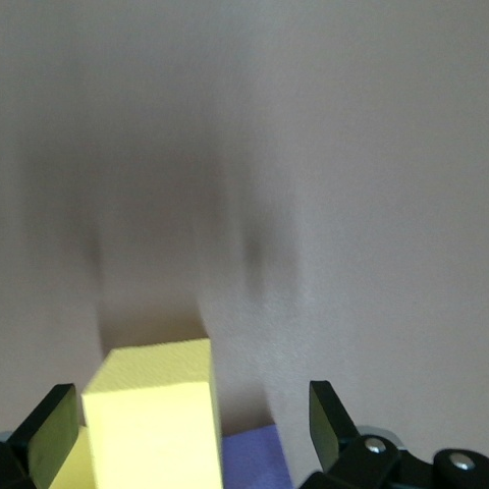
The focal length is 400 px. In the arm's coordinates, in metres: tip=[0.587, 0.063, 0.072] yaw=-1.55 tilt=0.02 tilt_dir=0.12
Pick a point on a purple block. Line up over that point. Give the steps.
Purple block: at (253, 458)
Going straight down, the gripper lands at: (198, 351)
Error right in the image ≈ 0.028 m
Error up in the image ≈ -0.059 m
Image right, in the arm's axes = (cos(yaw), sin(yaw)) = (cos(-1.55), sin(-1.55)) = (0.021, -1.000)
Image up, in the arm's axes = (-sin(yaw), cos(yaw)) = (1.000, 0.021)
Move = error right · image right + error up · image up = 0.028 · (0.021, -1.000) + (-0.059) · (1.000, 0.021) = (-0.058, -0.029) m
Target = tip + move = (0.587, 0.063) + (-0.058, -0.029) = (0.529, 0.034) m
Length of the move = √((-0.058)² + (-0.029)²) = 0.065 m
Lined up before moving (within 0.02 m)? 0.065 ≥ 0.02, so no
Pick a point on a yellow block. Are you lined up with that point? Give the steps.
Yellow block: at (154, 418)
Going straight down, the gripper lands at: (198, 351)
Error right in the image ≈ -0.019 m
Error up in the image ≈ -0.022 m
Image right, in the arm's axes = (cos(yaw), sin(yaw)) = (cos(-1.55), sin(-1.55)) = (0.021, -1.000)
Image up, in the arm's axes = (-sin(yaw), cos(yaw)) = (1.000, 0.021)
Move = error right · image right + error up · image up = -0.019 · (0.021, -1.000) + (-0.022) · (1.000, 0.021) = (-0.022, 0.019) m
Target = tip + move = (0.587, 0.063) + (-0.022, 0.019) = (0.565, 0.082) m
Length of the move = √((-0.022)² + 0.019²) = 0.029 m
Lined up (within 0.02 m)? 0.029 ≥ 0.02, so no
